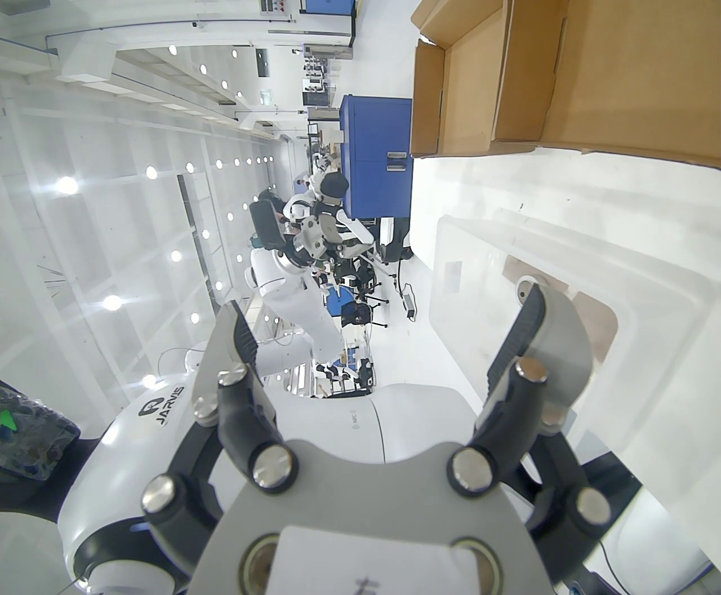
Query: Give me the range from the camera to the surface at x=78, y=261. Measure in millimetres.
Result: 3115 millimetres
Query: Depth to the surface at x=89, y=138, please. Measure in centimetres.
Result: 328.2 centimetres
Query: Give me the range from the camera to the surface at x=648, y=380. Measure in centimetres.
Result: 23.2 centimetres
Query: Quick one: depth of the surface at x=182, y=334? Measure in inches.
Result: 193.7 inches
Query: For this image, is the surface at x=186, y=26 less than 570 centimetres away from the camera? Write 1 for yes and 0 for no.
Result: 1
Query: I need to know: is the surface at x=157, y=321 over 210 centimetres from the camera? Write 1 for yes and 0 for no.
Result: 1
